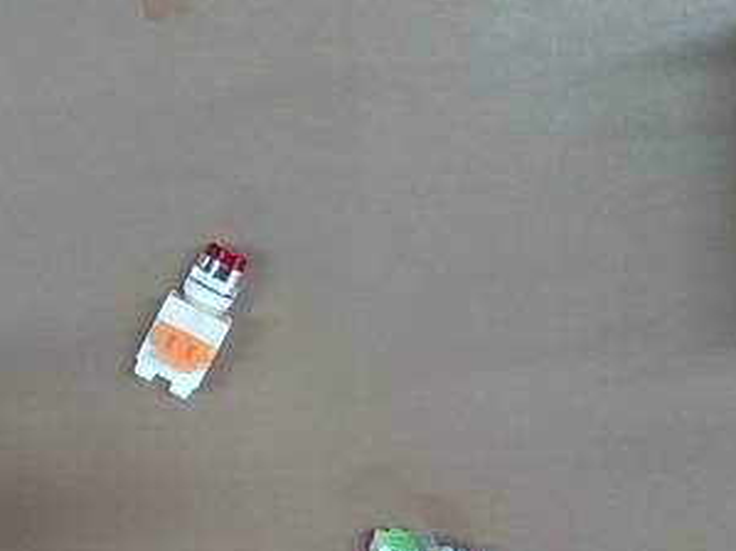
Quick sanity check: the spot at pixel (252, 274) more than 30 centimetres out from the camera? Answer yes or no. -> yes
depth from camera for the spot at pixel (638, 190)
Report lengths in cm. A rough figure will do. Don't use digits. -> fifty-four centimetres
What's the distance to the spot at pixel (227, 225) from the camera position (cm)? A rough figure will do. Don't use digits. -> fifty-two centimetres
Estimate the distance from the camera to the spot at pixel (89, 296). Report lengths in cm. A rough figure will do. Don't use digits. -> fifty-two centimetres
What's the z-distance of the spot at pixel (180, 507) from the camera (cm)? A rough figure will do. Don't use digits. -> fifty-four centimetres
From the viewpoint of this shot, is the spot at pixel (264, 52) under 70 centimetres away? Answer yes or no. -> yes
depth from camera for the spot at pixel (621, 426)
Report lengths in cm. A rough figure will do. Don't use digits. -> fifty-six centimetres
